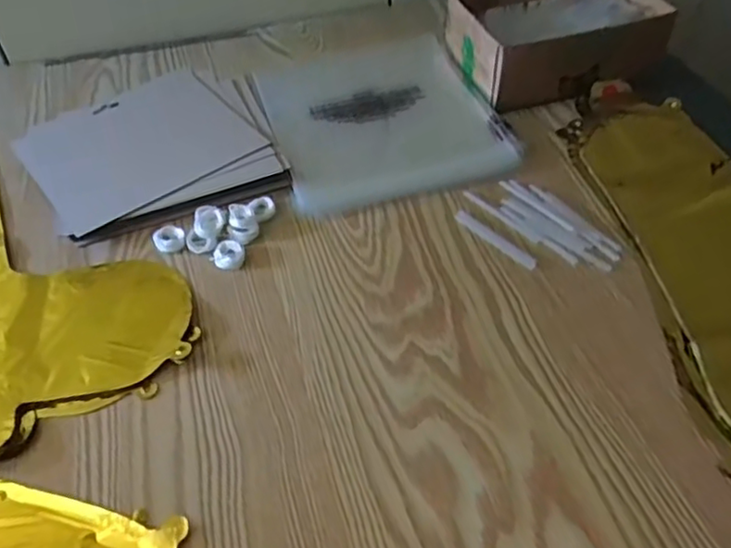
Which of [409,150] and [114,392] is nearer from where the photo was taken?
[114,392]

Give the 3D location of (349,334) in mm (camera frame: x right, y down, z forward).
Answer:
(-12, 44, 470)

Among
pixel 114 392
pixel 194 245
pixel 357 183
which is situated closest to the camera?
pixel 114 392

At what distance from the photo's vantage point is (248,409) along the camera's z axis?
429mm

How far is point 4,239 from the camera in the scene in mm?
537

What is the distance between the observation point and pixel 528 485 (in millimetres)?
396

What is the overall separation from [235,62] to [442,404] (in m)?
0.48

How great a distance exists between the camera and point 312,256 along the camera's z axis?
20.61 inches

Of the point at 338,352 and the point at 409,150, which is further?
the point at 409,150

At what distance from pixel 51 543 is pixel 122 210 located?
29.0cm

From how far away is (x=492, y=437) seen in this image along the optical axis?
41.5cm

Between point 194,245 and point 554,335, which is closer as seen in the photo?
point 554,335

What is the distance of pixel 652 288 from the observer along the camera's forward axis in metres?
0.50

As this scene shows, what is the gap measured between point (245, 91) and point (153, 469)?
404 millimetres

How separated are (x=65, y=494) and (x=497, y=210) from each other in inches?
15.52

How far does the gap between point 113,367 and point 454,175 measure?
1.091 feet

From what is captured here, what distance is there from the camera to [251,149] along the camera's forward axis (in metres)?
0.60

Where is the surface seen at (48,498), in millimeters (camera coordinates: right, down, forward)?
(-197, 140, 386)

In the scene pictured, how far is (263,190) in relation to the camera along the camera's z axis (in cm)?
56.7

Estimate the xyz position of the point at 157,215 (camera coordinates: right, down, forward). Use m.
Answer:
(-0.185, -0.052, 0.559)

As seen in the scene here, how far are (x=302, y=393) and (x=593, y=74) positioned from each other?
1.422 ft

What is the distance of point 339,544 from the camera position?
36.9 cm

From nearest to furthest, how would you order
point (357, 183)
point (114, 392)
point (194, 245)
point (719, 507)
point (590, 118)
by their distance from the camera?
point (719, 507) < point (114, 392) < point (194, 245) < point (357, 183) < point (590, 118)
